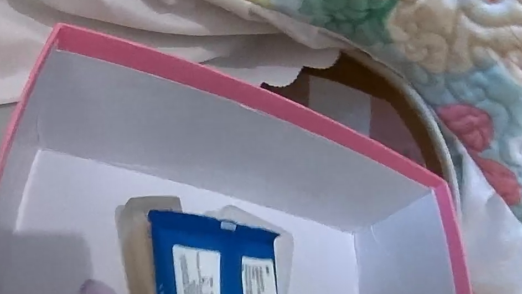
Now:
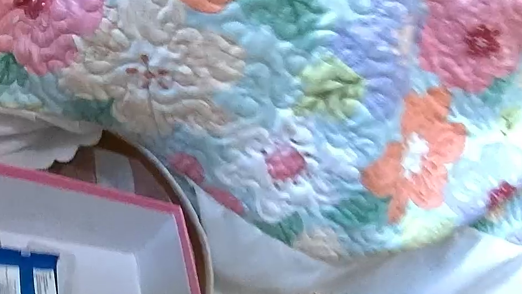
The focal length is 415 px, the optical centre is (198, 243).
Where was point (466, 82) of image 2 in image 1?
out of view
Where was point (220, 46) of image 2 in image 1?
out of view
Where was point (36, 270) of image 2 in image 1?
[245, 259]
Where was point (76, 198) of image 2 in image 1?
[314, 146]
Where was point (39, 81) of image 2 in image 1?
out of view
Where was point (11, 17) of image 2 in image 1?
out of view
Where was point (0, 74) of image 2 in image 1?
out of view
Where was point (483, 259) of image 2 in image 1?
out of view
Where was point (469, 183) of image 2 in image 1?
out of view
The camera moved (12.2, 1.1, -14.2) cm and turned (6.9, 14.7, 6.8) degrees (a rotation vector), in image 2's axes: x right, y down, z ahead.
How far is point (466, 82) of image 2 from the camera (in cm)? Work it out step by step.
Same point in image 1: out of view, so can't triangulate
Depth: about 35.4 cm
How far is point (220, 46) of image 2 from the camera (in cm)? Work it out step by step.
Same point in image 1: out of view, so can't triangulate
Depth: about 29.1 cm
